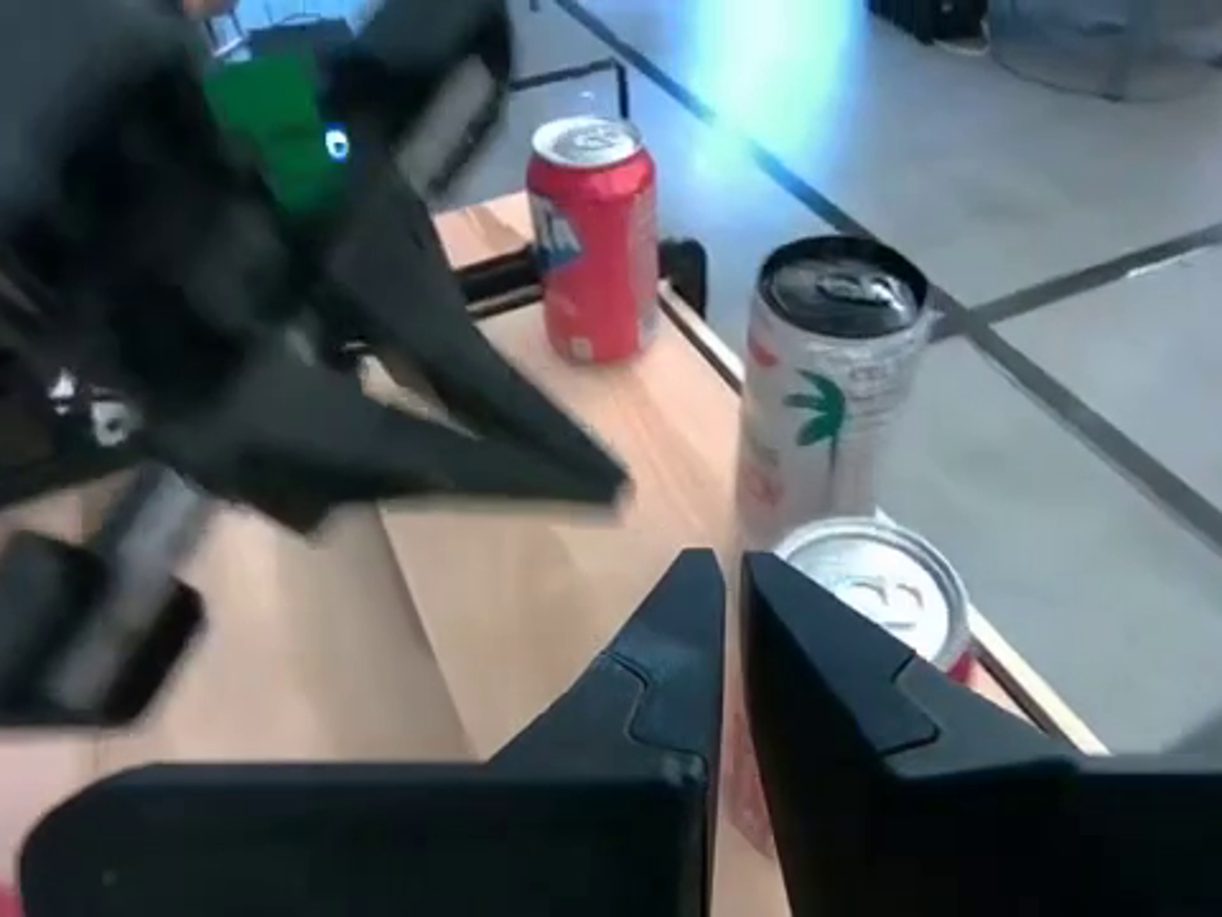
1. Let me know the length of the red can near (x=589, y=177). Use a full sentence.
The object referred to as the red can near (x=589, y=177) is roughly 12.7 cm long.
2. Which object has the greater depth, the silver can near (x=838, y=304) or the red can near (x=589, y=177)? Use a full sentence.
Of the silver can near (x=838, y=304) and the red can near (x=589, y=177), the one farther from the camera is the red can.
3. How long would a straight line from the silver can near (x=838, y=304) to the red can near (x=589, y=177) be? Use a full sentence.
The estimated distance from the red can near (x=589, y=177) to the silver can near (x=838, y=304) is 18.2 cm.
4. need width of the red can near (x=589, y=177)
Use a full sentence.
The breadth of the red can near (x=589, y=177) is about 5.9 cm.
